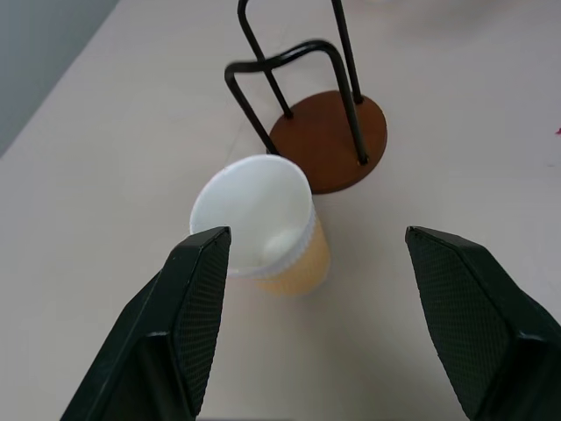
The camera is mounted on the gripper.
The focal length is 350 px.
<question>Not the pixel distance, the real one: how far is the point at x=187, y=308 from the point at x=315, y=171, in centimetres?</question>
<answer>22.9 cm.</answer>
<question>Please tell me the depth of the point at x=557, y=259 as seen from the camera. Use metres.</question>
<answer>0.198 m.</answer>
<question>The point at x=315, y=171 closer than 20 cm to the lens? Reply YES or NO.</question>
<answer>NO.</answer>
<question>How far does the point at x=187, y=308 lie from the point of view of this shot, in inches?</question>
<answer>2.6 in.</answer>
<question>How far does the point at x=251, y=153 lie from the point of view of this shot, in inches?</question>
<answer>12.8 in.</answer>
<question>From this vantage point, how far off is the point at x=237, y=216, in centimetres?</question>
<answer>22.1 cm.</answer>
